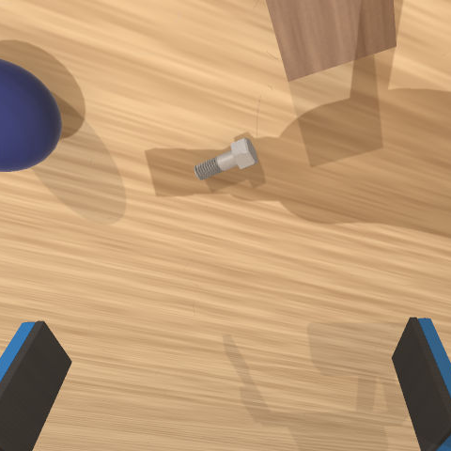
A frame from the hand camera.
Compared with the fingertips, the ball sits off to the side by 7.8 centimeters to the left.
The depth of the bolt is 15.5 centimeters.
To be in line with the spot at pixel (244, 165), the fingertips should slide 0.2 centimeters to the right.
